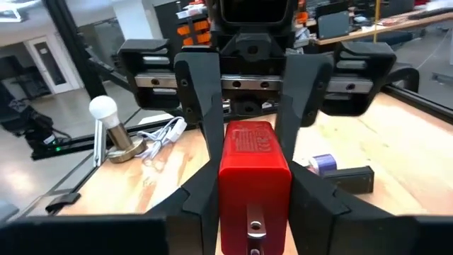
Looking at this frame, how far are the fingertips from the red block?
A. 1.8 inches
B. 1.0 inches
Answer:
B.
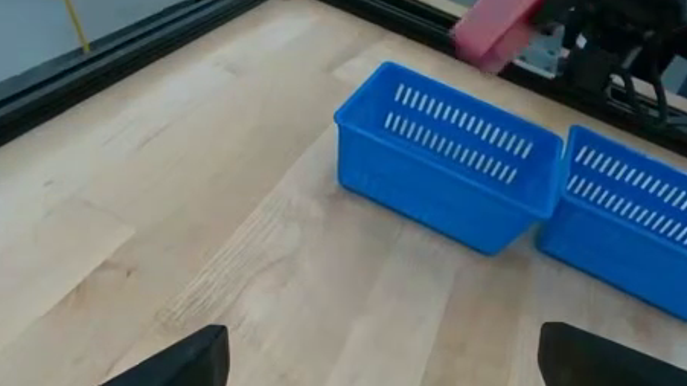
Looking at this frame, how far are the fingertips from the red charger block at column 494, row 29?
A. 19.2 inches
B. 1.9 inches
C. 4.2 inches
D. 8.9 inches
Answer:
D.
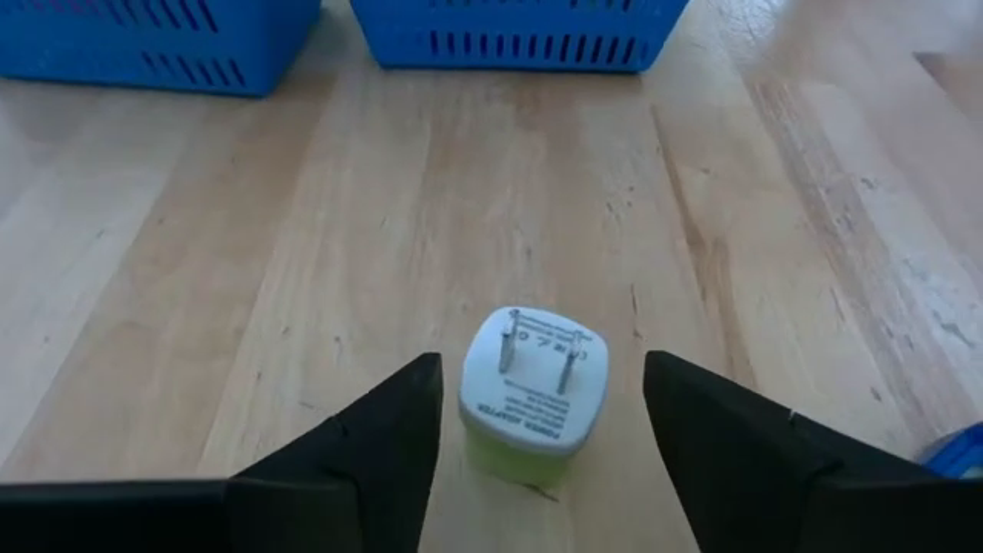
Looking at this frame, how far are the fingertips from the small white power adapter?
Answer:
0.3 inches
